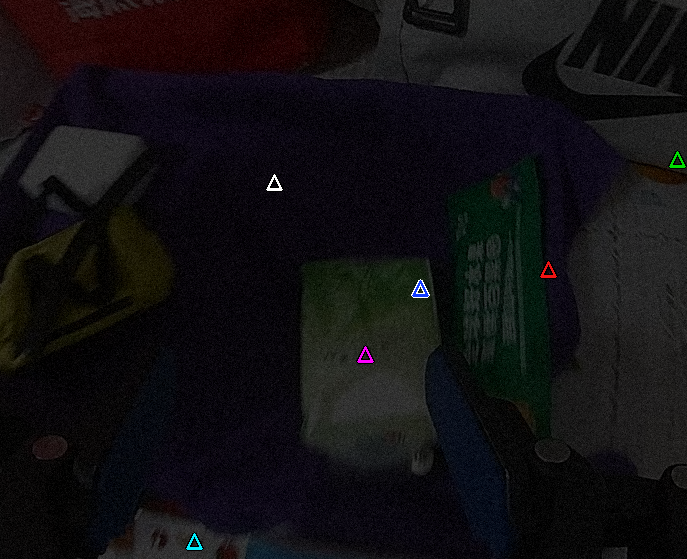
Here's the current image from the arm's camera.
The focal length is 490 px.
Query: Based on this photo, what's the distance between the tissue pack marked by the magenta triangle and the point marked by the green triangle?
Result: ~7.7 inches
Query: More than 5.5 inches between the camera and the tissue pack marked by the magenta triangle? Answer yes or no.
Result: Yes
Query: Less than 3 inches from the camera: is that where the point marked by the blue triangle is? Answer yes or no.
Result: No
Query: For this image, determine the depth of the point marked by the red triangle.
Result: ~7.3 inches
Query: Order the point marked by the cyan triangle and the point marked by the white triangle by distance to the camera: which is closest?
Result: The point marked by the cyan triangle
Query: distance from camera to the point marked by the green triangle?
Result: ~8.4 inches
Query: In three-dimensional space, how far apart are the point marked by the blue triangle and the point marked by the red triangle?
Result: ~2.1 inches
